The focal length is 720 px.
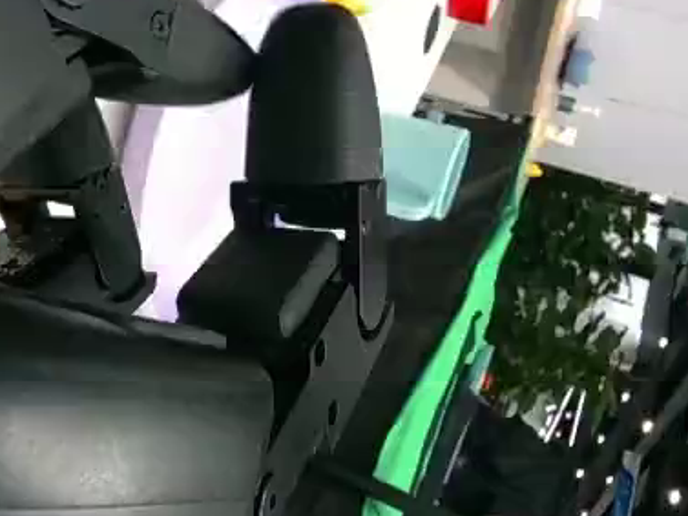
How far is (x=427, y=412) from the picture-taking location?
111.3cm

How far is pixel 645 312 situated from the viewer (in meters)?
5.038

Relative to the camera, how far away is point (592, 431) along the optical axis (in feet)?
17.115

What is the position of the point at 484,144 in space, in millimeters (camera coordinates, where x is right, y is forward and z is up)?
(242, 1258, 199)

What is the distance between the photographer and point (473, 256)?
1.159 m

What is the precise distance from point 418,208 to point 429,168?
3.3 centimetres

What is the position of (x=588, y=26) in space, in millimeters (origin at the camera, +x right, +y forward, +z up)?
(766, 2271, 734)

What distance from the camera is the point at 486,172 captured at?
1.235 metres

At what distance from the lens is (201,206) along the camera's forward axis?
0.384 m

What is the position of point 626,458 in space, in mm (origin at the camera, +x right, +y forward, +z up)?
(1986, 5312, -1413)

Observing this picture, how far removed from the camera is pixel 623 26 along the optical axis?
224.0 centimetres

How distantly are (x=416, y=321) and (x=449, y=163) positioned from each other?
0.552 meters

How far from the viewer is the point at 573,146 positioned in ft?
8.434

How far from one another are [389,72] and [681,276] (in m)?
4.779

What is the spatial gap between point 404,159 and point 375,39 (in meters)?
0.109

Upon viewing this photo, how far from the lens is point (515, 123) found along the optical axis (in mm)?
1285
